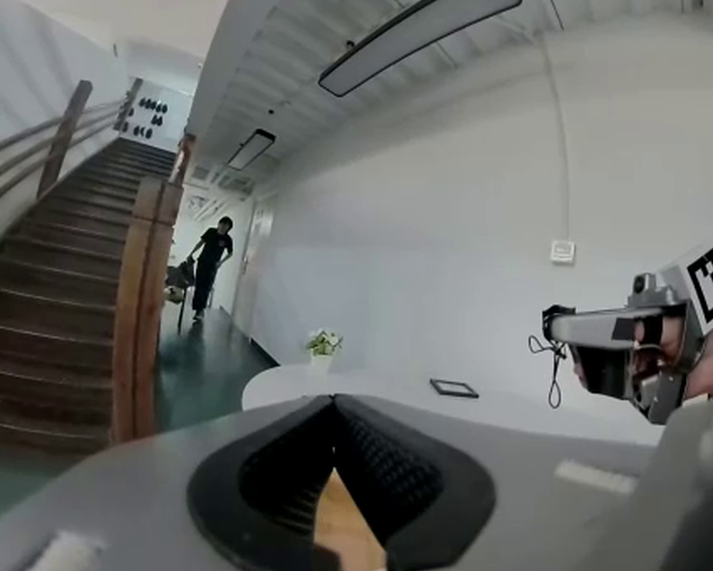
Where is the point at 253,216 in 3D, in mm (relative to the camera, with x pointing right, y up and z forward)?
(-1682, 1128, 3852)

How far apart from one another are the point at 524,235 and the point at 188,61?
6.315m

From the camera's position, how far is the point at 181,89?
4160 mm

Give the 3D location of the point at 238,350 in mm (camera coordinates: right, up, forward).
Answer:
(-1411, -800, 2816)

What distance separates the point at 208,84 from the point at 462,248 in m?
2.249

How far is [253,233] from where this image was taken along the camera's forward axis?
145.92 inches

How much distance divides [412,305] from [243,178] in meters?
3.806

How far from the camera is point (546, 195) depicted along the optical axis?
38.12 inches

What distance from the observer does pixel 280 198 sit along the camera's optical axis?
3135 mm

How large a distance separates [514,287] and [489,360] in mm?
352

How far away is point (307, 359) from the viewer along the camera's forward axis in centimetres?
214.0

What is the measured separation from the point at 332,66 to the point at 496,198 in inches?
46.82

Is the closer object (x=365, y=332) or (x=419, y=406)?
(x=419, y=406)

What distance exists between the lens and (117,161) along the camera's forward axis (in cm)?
240.3

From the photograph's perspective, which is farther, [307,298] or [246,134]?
[246,134]

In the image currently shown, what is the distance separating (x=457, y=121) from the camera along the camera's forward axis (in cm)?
133.3

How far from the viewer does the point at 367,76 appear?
1.209 m

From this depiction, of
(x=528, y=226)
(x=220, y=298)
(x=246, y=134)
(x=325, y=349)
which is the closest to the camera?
(x=325, y=349)

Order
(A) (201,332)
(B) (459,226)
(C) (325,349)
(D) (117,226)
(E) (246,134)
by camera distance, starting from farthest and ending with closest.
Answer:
(A) (201,332)
(E) (246,134)
(D) (117,226)
(B) (459,226)
(C) (325,349)

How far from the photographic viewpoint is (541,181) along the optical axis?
984 millimetres

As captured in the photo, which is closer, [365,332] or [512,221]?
[512,221]

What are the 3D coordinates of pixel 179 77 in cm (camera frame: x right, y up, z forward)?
(-378.9, 454.7, 376.2)

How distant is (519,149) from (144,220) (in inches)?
65.34
